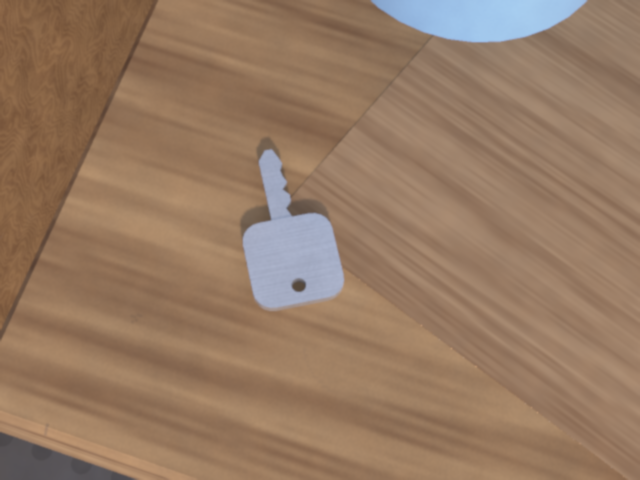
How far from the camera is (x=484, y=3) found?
30.5 cm

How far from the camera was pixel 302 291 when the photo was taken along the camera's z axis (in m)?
0.290

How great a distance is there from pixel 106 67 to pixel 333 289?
71.4 cm

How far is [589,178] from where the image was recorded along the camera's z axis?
30.9 centimetres

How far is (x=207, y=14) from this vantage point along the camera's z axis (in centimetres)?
32.5

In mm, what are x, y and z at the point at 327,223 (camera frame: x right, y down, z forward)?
(2, -5, 298)

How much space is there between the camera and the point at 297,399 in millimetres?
283

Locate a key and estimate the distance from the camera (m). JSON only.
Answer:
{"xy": [290, 249], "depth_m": 0.295}

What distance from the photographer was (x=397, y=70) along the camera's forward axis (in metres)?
0.320

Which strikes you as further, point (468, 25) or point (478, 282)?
point (468, 25)

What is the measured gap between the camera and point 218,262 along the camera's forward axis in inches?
11.66

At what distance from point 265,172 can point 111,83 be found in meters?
0.714

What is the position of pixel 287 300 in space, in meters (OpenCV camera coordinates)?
(-0.009, 0.016, 0.289)

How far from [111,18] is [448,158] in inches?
26.70

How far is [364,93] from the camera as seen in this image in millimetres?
317

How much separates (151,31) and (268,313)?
0.095 meters

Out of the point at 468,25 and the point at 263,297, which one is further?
the point at 468,25
